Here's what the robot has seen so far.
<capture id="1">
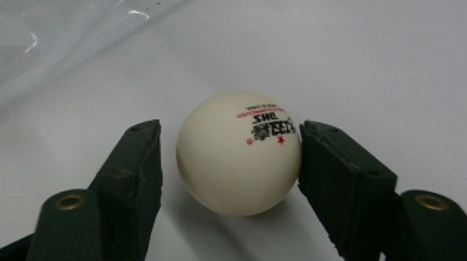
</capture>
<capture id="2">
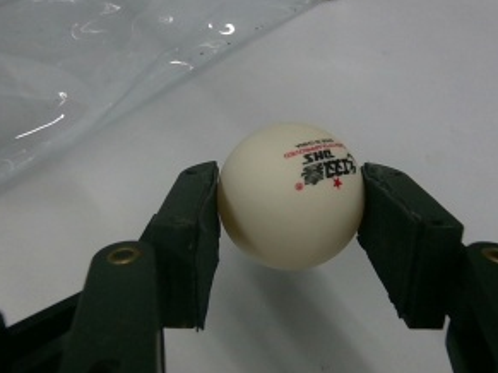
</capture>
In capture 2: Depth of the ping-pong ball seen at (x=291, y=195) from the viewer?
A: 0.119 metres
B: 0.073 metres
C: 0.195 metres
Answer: B: 0.073 metres
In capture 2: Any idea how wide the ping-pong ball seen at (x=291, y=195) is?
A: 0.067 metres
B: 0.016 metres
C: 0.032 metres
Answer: C: 0.032 metres
